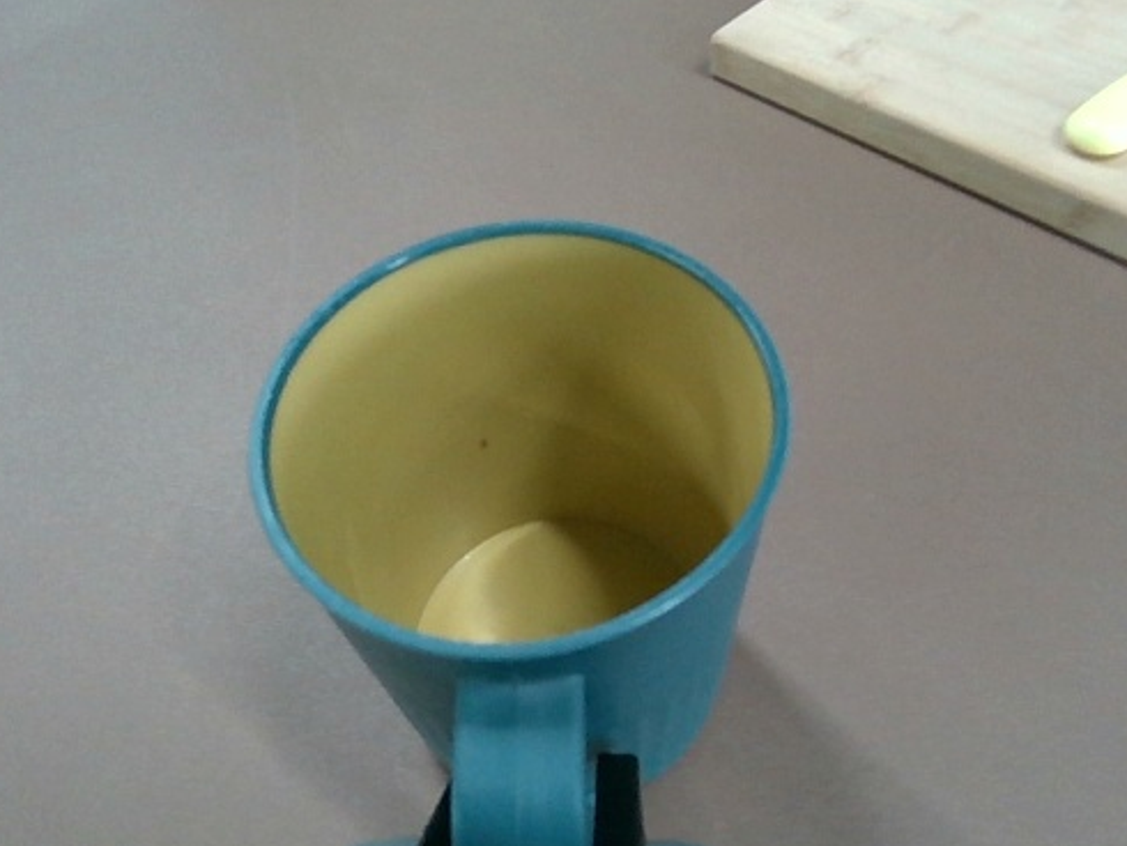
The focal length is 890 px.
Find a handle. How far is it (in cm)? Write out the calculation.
Location: (518, 759)
Endpoints: (451, 789), (589, 789)
Size in the image = 589 − 451 = 138 px
True size ≈ 1.8 cm
Distance = focal length × true size / size in the image = 890 × 1.8 / 138 = 11.6 cm
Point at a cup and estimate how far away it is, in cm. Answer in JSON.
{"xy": [518, 442], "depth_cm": 19.3}
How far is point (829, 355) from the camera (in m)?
0.269
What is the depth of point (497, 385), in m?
0.177
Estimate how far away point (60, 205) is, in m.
0.337
